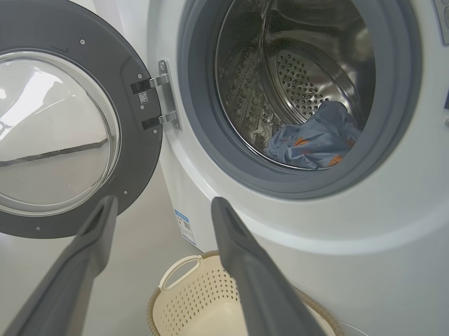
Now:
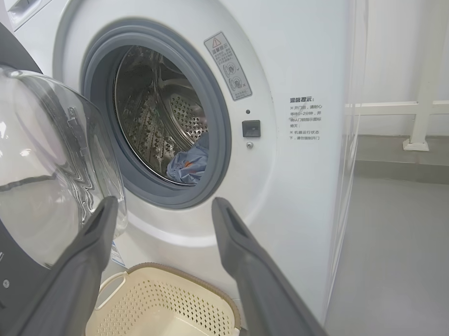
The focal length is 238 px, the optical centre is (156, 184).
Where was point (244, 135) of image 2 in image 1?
[448, 106]
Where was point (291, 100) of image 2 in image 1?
out of view
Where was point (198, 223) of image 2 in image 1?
[310, 221]
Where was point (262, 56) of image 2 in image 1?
out of view
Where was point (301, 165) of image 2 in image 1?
out of view
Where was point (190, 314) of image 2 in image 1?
hidden
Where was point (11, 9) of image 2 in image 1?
out of view
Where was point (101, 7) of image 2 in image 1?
out of view
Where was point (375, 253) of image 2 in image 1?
out of view
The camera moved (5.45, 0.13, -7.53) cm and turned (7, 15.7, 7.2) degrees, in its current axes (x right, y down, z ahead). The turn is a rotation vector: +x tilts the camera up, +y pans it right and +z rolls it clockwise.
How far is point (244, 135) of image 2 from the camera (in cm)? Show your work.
Match in image 1: (448, 106)
Lens distortion: too large to triangulate
Depth by eye ≈ 31.8 cm
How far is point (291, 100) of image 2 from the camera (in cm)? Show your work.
Match in image 1: out of view, so can't triangulate
Depth by eye ≈ 24.8 cm
